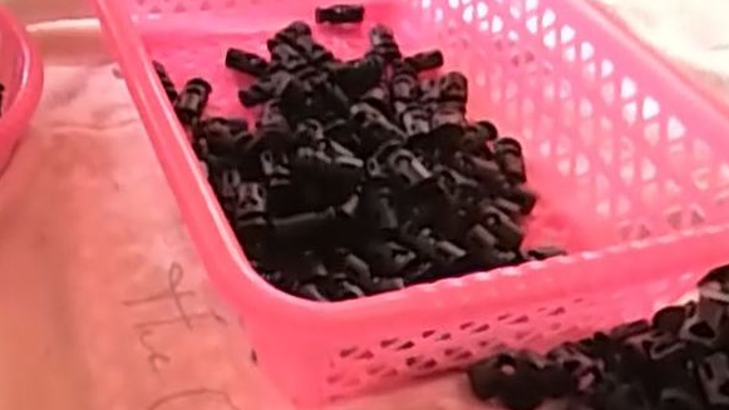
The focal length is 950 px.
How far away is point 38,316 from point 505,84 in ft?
0.822

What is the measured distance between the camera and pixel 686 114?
398mm

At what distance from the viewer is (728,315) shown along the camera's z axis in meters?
0.370

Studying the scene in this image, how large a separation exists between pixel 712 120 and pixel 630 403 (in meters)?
0.115

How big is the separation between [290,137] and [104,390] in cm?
14.3

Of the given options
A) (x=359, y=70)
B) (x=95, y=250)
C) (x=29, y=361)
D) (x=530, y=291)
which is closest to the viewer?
(x=530, y=291)

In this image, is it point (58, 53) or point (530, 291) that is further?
point (58, 53)

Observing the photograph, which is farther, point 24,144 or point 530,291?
point 24,144

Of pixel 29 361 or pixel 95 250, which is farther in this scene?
pixel 95 250

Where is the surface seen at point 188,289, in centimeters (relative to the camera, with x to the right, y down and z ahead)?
(-6.9, 3.3, 37.0)

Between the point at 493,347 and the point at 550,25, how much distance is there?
6.80 inches

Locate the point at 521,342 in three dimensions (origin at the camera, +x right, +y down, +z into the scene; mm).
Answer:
(55, 50, 362)

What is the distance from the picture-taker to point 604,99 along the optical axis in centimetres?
43.4

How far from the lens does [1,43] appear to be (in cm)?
41.7

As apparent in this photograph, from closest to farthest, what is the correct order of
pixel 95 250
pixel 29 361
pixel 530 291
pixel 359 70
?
1. pixel 530 291
2. pixel 29 361
3. pixel 95 250
4. pixel 359 70

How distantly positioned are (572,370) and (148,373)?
15.2 cm

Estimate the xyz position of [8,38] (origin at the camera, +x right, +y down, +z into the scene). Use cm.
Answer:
(-16.2, -7.6, 41.3)

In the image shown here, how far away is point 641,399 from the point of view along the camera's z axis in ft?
1.136

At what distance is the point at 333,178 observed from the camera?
399mm

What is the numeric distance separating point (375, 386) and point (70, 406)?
0.107 meters

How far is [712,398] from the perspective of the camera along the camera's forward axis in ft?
1.126

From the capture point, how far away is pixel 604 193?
0.434m

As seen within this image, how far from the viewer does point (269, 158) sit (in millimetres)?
407
